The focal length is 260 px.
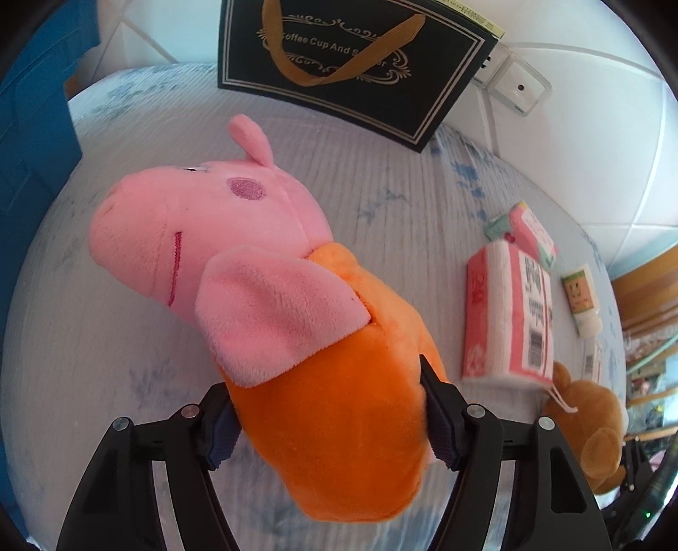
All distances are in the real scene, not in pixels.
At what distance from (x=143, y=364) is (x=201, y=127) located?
0.24 metres

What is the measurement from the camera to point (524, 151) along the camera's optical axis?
32.4 centimetres

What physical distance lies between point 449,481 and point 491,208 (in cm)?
30.7

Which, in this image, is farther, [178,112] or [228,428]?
[178,112]

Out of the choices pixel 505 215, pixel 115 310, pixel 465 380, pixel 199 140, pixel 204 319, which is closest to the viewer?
pixel 204 319

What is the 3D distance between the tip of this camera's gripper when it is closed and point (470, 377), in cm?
12.0

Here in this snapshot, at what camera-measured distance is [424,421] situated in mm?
82

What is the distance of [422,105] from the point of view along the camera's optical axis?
0.22 meters

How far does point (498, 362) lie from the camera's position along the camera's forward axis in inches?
6.06

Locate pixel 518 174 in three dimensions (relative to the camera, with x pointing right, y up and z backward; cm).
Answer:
(33.7, 21.0, -35.6)

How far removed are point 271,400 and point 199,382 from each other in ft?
0.32

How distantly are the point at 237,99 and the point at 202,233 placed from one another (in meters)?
0.28

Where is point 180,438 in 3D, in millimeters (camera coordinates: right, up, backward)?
(-46, -44, -59)

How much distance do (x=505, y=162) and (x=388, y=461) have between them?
498 mm

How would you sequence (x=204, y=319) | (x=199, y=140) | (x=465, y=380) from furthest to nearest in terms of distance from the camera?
(x=199, y=140) > (x=465, y=380) > (x=204, y=319)

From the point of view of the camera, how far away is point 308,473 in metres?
0.07

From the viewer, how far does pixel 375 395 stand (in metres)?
0.08

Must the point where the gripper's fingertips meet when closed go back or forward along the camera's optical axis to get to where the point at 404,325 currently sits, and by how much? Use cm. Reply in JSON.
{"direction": "back", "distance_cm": 3.8}

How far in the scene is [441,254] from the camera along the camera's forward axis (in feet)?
0.75

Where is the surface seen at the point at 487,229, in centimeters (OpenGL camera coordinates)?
(17.3, 6.8, -25.4)

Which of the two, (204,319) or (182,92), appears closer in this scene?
(204,319)

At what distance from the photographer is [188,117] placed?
21.5 centimetres

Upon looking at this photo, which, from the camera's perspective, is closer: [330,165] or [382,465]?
[382,465]

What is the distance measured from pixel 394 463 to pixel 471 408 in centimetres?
3.3

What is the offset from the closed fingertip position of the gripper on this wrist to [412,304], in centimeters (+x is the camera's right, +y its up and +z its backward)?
(6.3, 2.3, -7.2)

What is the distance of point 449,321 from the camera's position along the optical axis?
20.6 centimetres

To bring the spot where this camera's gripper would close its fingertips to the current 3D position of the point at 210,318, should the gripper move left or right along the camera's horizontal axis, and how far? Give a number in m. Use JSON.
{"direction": "left", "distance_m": 0.033}
